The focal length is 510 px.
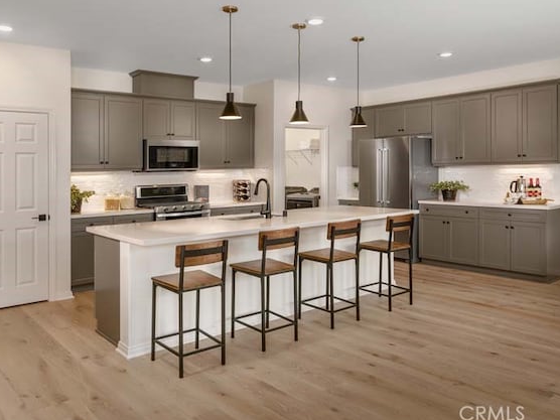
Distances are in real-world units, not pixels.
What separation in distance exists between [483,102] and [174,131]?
13.7 feet

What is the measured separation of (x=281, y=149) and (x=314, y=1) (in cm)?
352

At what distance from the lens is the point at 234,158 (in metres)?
7.56

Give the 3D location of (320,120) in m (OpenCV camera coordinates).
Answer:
(0.64, -1.42, 8.04)

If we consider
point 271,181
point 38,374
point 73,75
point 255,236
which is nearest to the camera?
point 38,374

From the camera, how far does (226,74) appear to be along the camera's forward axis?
6.96 metres

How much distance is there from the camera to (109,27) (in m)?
4.74

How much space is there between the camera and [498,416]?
2841 millimetres

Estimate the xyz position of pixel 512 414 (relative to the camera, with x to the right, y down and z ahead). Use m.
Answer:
(1.29, 1.14, 2.87)

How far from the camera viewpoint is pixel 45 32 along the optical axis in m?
4.78

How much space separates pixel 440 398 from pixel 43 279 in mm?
4196

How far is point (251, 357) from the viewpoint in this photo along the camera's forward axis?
146 inches

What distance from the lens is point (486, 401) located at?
9.91 ft

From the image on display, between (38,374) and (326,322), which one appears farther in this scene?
(326,322)

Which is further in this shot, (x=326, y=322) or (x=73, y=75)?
(x=73, y=75)

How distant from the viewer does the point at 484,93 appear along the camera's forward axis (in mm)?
6801

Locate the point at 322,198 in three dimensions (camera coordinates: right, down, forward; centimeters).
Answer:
(69, -18, 820)

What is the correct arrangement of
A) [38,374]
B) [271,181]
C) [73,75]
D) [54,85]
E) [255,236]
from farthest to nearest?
[271,181] > [73,75] > [54,85] > [255,236] > [38,374]

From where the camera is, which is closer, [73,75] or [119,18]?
[119,18]

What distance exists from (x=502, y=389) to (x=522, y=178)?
4263mm

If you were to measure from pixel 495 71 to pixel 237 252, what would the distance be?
15.6ft

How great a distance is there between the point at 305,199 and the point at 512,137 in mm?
3283

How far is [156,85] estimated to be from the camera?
22.1 feet
